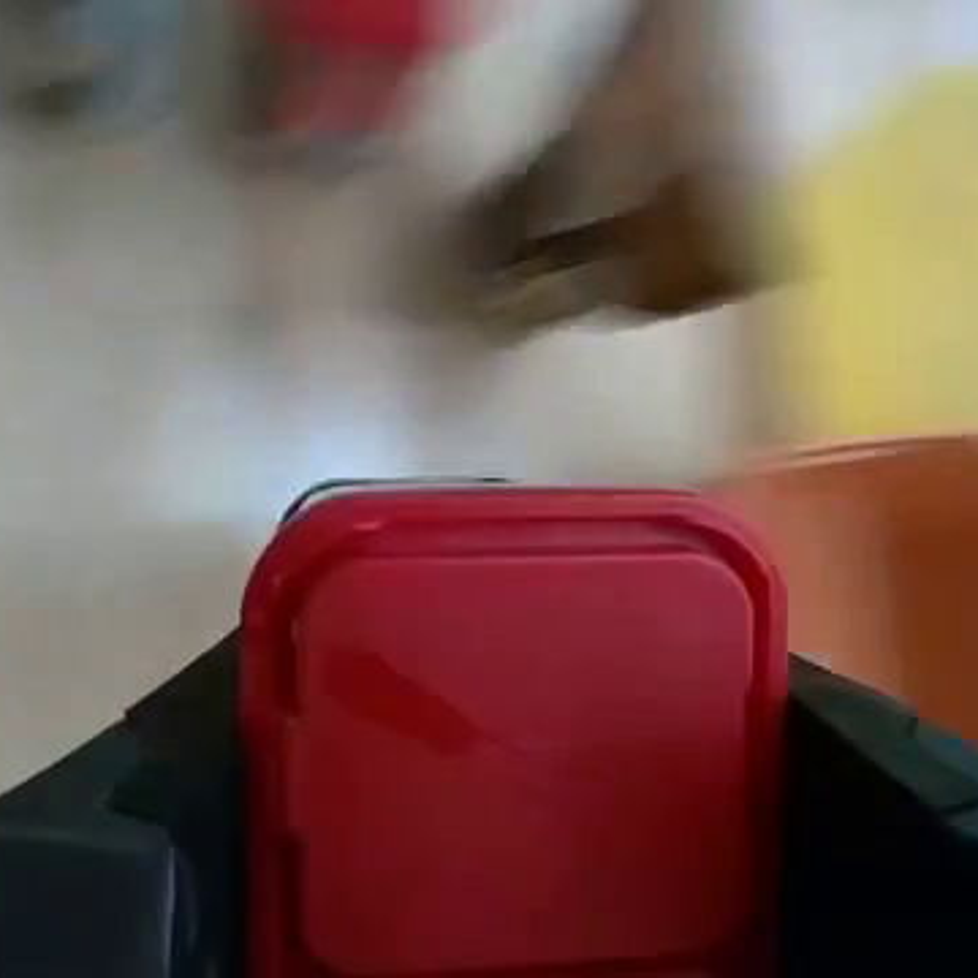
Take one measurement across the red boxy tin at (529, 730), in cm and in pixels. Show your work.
Actual size ≈ 4.5 cm
Edge pixels: (243, 730), (781, 730)
Size in pixels = 781 − 243 = 538 px
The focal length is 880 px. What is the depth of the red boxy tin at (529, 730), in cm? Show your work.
Depth = focal length × actual size ÷ size in pixels = 880 × 4.5 ÷ 538 = 7.4 cm
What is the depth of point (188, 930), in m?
0.07
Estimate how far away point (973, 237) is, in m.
0.41
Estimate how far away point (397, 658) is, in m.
0.07
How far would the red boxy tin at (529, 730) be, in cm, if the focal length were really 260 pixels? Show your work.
Depth = focal length × actual size ÷ size in pixels = 260 × 4.5 ÷ 538 = 2.2 cm
